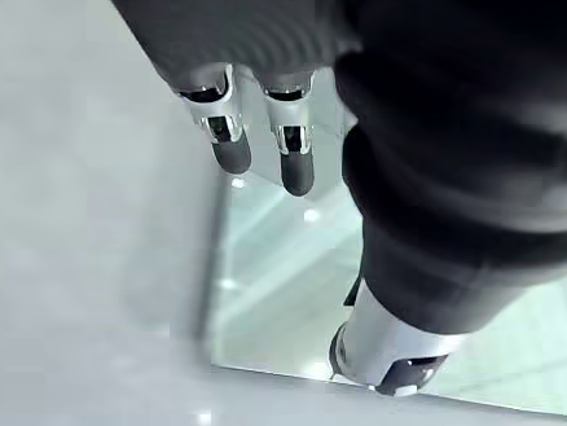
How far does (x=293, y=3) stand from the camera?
72mm

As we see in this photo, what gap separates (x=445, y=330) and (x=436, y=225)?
1.35 inches

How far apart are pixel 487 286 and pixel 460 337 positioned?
3.5cm

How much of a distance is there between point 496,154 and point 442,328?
0.049 metres

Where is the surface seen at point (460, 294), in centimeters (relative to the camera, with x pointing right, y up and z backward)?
(3.5, -1.6, -7.3)

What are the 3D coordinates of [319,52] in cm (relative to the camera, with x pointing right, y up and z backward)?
(0.7, 3.2, -8.0)

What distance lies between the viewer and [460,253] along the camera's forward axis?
64 millimetres

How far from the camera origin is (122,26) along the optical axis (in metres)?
0.257

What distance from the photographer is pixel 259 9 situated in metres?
0.076

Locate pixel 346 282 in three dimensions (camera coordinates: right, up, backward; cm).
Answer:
(3.9, -4.5, -24.2)

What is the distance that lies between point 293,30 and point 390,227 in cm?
4.2

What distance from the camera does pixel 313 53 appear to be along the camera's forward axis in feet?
0.267

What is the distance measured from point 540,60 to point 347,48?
29 mm

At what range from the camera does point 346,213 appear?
273mm

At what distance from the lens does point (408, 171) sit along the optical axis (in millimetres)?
61

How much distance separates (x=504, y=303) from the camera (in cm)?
7.7

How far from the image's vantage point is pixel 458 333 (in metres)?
0.088

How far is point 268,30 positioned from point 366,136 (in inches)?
1.15
